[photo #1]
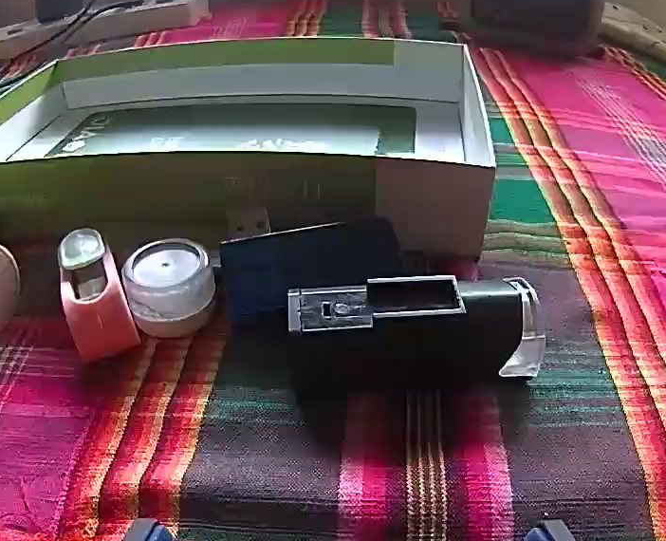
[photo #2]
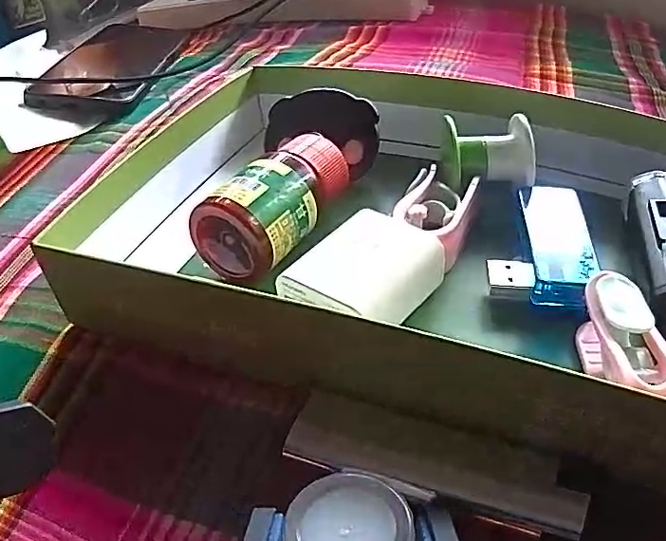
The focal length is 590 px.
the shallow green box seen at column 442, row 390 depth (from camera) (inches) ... 5.1
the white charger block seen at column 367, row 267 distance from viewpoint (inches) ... 6.4
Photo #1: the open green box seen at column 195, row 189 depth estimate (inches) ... 7.7
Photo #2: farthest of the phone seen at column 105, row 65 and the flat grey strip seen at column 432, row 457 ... phone
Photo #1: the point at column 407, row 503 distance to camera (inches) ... 4.8
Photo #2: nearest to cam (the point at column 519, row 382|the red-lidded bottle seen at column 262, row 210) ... point at column 519, row 382
